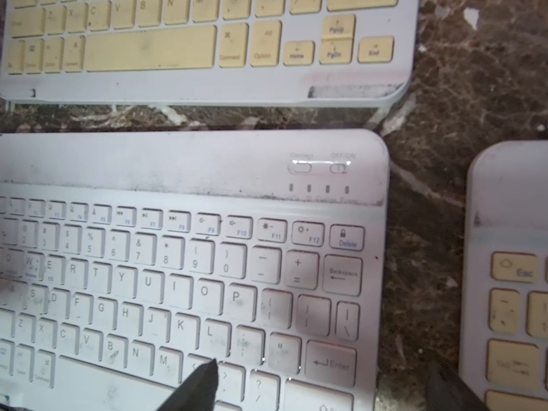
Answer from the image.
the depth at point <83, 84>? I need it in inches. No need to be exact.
7 inches
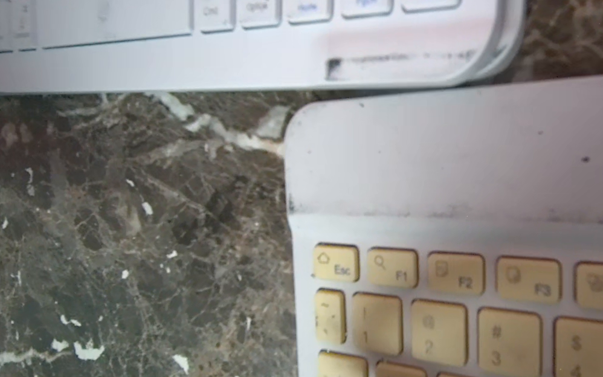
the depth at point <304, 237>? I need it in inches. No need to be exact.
5 inches
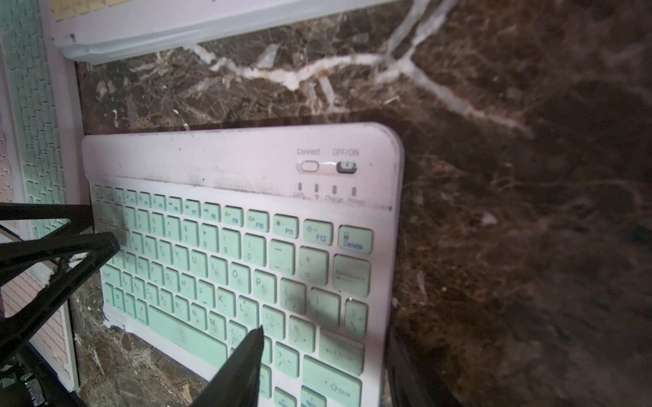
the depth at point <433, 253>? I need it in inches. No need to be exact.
3 inches
